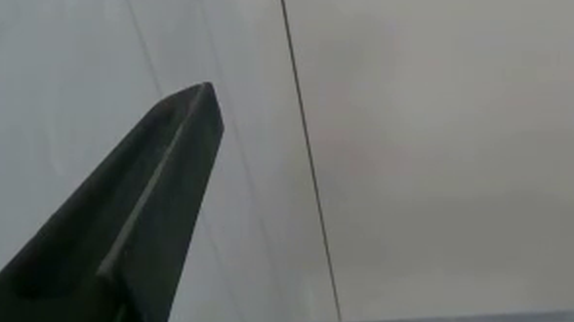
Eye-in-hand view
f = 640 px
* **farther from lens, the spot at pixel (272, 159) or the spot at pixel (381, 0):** the spot at pixel (272, 159)
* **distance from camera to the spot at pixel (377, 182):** 68.2 cm
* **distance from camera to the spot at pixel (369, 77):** 58.3 cm
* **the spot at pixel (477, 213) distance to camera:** 70.9 cm
